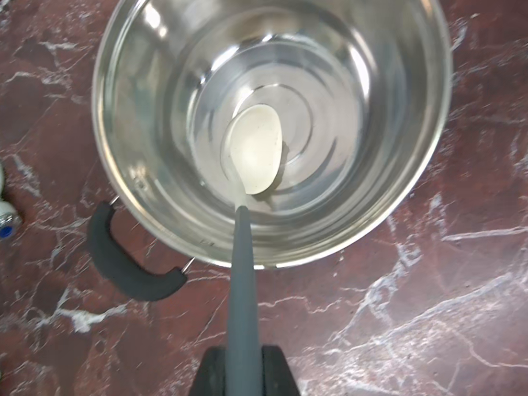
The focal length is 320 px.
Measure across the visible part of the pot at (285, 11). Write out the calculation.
True span ~ 25.7 cm
Edge pixels: (94, 79), (449, 89)
Apparent span = sqrt((449 - 94)**2 + (89 - 79)**2) = 355 px
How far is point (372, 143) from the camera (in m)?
0.30
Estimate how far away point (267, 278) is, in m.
0.33
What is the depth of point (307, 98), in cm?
34.4
